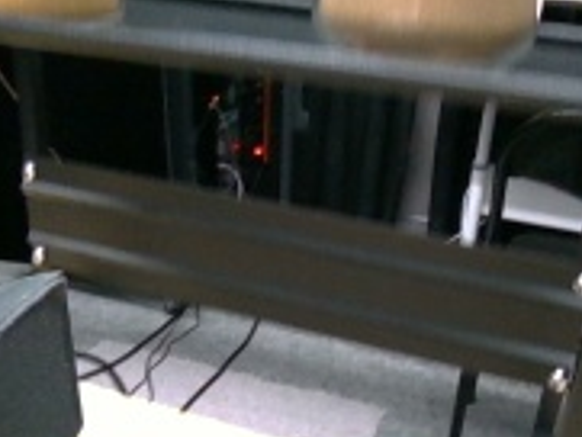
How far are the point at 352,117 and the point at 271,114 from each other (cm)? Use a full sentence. distance from the point at 352,117 to the point at 271,114 is roughly 26.1 cm
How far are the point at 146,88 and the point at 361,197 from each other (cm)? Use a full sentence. distance from the point at 146,88 to the point at 361,197 is roughly 94.5 cm
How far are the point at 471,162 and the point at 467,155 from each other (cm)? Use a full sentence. distance from the point at 471,162 to the point at 467,155 is roughly 2.3 cm
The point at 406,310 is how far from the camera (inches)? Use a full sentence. From the lens, the point at 406,310 is about 11.1 in away.
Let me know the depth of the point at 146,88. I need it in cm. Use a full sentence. The distance between the lens and the point at 146,88 is 167.0 cm.
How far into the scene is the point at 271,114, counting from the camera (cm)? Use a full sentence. In this image, the depth of the point at 271,114 is roughly 229.2 cm.
